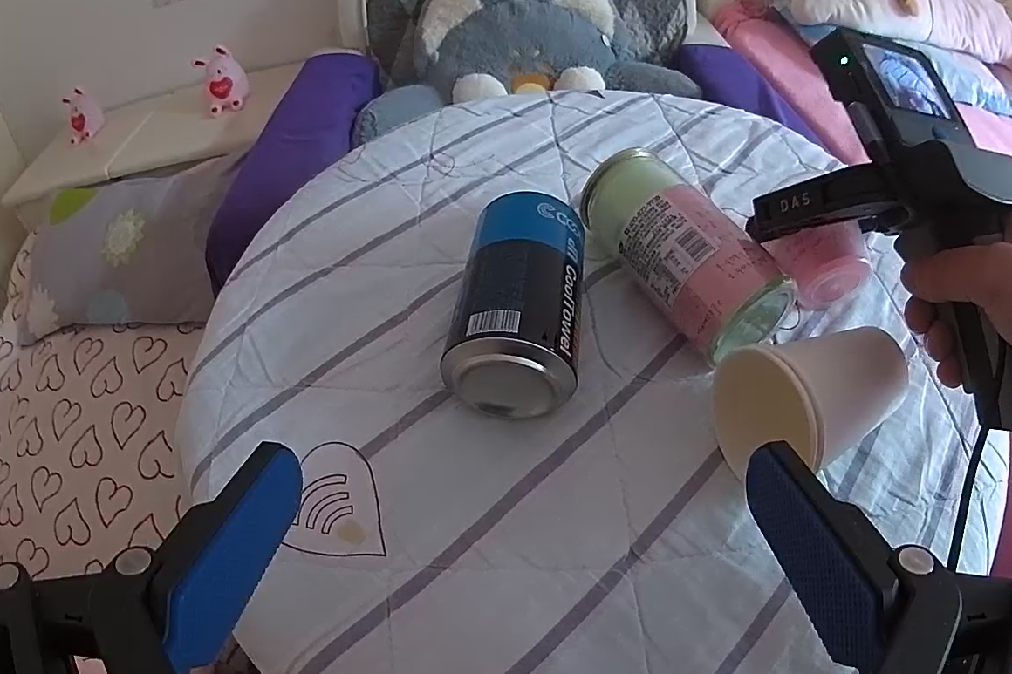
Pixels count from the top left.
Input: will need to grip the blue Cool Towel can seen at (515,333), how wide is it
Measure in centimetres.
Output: 5.9 cm
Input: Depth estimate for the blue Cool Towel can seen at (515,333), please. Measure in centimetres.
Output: 23.3 cm
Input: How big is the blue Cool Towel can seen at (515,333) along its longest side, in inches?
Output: 4.9 in
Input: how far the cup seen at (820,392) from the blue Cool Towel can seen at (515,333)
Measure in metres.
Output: 0.134 m
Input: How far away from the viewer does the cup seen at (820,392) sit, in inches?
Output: 7.7 in
